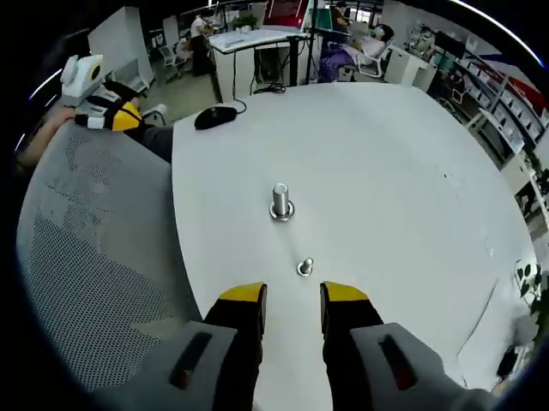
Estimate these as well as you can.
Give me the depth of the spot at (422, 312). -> 18.8 centimeters
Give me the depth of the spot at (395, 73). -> 213.5 centimeters
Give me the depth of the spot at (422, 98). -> 57.7 centimeters
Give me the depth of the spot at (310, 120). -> 40.1 centimeters
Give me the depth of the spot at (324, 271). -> 23.3 centimeters
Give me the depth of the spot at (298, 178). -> 31.2 centimeters
